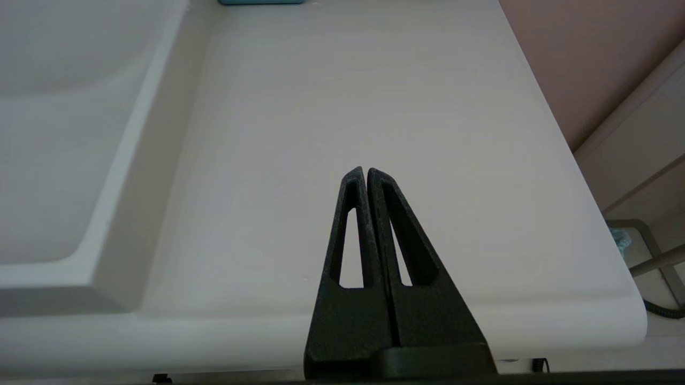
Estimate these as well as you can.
(1) Estimate how far from the lens the surface at (235, 240) is. Use centimeters. Round it. Just the number.
Solution: 28
(2) Is the surface at (153, 84) out past 10 cm from the camera? Yes or no?
Solution: yes
(3) What's the depth of the surface at (316, 361) in this frame? Use centimeters. Round it. Just the number.
Solution: 7
(4) Let me know the depth of the surface at (615, 157). Use centimeters. Round it. Just the number.
Solution: 73
(5) how far away is the surface at (324, 213) from the camera in this shot
Use centimeters. Round it. Just the number.
Solution: 30
(6) How far do you reckon the surface at (358, 303) is from the surface at (153, 84)? Use centimeters. Round it. Just the number.
Solution: 30
(7) Where along the depth axis is the surface at (358, 303), counting from the camera? Use centimeters. Round it. Just the number.
Solution: 8
